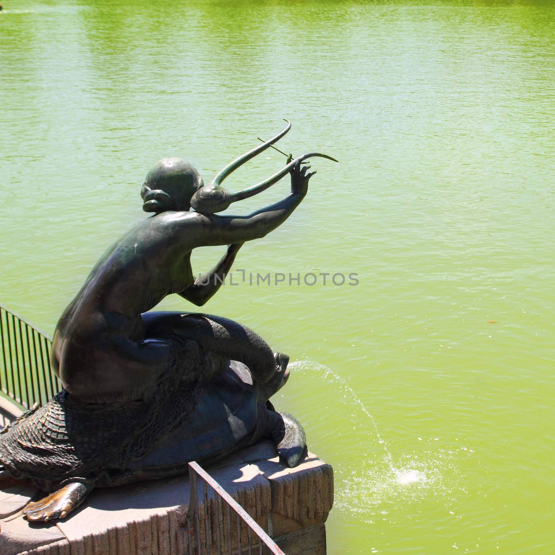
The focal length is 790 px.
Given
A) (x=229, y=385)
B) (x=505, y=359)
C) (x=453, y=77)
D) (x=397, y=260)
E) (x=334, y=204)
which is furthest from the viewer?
(x=453, y=77)

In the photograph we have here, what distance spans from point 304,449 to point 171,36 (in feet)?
94.8

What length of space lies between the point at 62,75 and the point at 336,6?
2041cm

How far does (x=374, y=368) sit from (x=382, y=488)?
6.15ft

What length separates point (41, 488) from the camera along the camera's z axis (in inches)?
167

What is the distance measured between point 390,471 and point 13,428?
2890 mm

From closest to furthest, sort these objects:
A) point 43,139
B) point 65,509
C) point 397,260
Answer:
1. point 65,509
2. point 397,260
3. point 43,139

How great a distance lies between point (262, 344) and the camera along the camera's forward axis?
4.77 meters

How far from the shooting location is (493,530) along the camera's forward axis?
5.38m

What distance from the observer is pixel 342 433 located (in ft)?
21.5

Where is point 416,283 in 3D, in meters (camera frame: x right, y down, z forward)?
(1.64, 0.07, 9.35)

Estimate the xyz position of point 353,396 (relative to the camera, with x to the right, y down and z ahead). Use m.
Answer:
(0.69, 1.07, 7.08)

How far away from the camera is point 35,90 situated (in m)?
21.1

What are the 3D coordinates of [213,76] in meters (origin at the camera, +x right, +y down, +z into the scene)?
(-1.86, -5.85, 23.00)

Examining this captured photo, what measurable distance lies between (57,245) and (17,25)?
93.0ft

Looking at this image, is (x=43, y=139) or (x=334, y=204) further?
(x=43, y=139)

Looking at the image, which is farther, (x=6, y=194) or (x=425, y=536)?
(x=6, y=194)

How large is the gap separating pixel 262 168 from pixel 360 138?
2.97m

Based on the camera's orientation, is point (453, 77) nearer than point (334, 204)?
No

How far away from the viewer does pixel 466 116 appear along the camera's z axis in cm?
1783

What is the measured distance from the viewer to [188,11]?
3869 centimetres

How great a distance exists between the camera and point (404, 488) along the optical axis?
5.79 metres

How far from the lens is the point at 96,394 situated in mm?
4211
